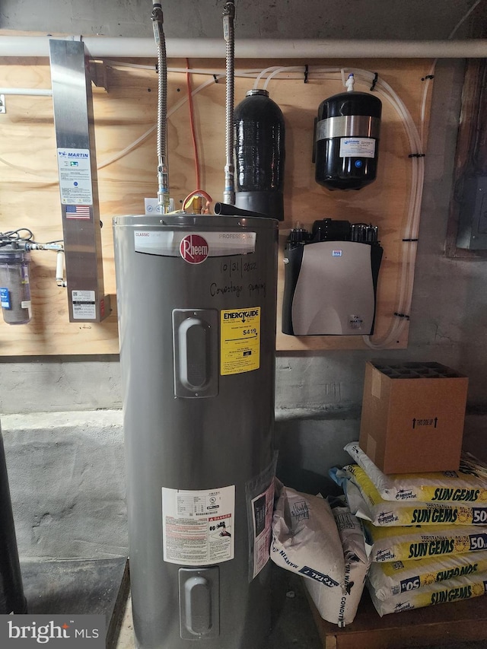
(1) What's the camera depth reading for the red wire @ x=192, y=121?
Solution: 5 ft or so.
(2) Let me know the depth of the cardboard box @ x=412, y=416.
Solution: Close to 5 ft.
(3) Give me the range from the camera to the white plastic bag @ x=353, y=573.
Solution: The depth is 5 ft.
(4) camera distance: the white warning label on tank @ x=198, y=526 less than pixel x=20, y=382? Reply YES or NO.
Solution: YES
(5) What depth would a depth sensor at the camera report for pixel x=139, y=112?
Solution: It's roughly 5 ft from the lens.
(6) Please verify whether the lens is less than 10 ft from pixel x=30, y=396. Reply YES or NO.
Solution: YES
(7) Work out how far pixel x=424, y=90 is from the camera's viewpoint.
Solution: About 6 ft.
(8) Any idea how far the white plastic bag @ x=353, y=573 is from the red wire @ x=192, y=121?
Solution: About 5 ft, straight-line.
